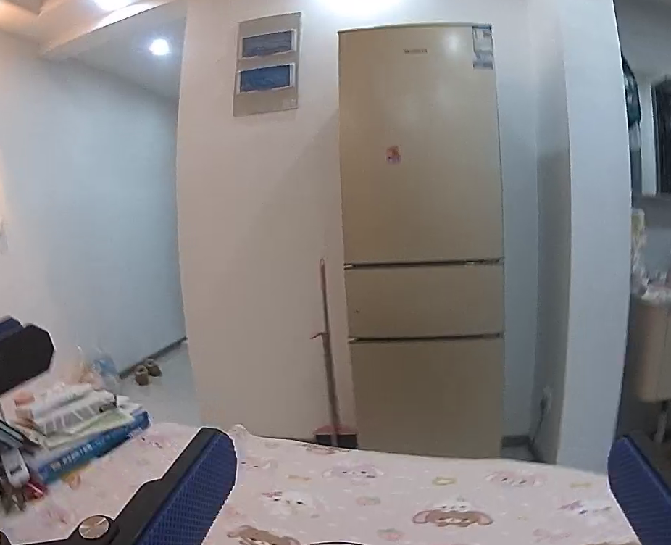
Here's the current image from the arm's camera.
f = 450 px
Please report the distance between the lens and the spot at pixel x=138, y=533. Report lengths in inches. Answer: 2.7 in
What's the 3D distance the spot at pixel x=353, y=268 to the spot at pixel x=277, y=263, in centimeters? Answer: 63.8 cm
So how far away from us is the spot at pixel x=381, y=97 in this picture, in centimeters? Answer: 136.1 cm
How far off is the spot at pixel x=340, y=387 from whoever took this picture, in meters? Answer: 1.787 m
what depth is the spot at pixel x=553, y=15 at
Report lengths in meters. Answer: 1.346 m
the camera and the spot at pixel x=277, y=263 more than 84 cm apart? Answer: Yes
